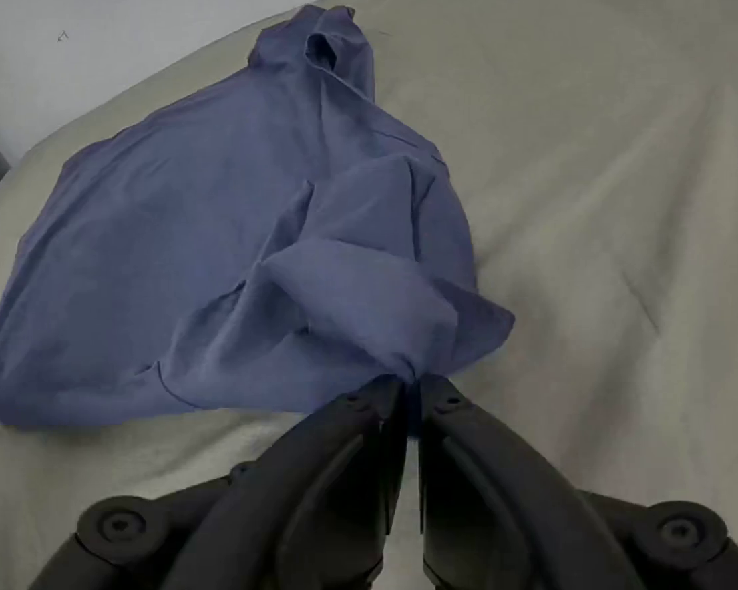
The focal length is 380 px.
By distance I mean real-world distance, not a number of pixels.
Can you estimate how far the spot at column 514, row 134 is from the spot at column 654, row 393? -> 19.0cm
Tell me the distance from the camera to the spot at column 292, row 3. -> 77.8cm
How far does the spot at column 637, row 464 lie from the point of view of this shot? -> 11.9cm
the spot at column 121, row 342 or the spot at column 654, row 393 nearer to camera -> the spot at column 654, row 393
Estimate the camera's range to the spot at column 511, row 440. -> 7.6cm
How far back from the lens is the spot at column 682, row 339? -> 13.3cm
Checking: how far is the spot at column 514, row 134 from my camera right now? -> 23.3cm
